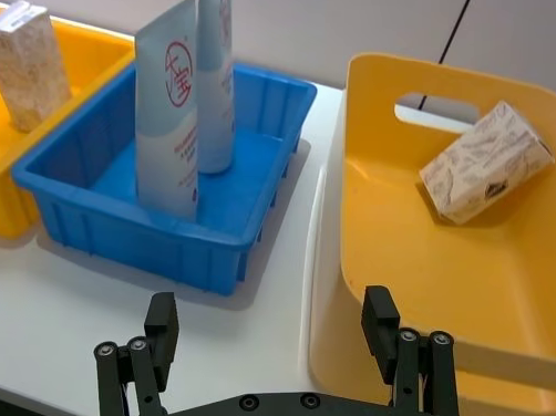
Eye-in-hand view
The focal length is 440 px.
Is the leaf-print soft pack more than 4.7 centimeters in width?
yes

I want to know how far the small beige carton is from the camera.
37.9 centimeters

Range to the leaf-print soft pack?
38.3 centimeters

